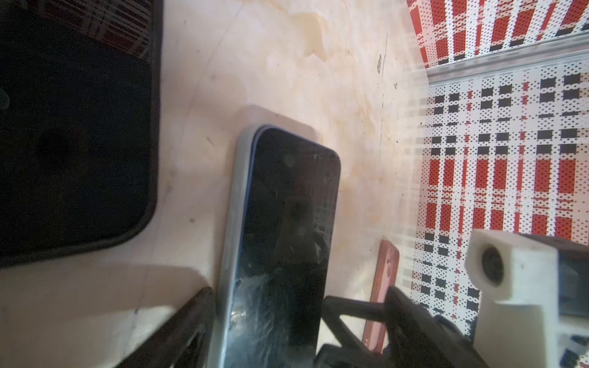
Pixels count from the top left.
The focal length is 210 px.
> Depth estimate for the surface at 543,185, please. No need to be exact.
455 mm
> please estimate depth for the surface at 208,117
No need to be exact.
92 mm
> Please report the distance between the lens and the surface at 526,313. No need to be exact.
101 mm
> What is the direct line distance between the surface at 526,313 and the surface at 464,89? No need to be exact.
633 mm
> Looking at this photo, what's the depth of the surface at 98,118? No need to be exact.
58 mm
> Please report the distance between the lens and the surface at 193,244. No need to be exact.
90 mm
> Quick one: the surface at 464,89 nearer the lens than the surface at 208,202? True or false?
False
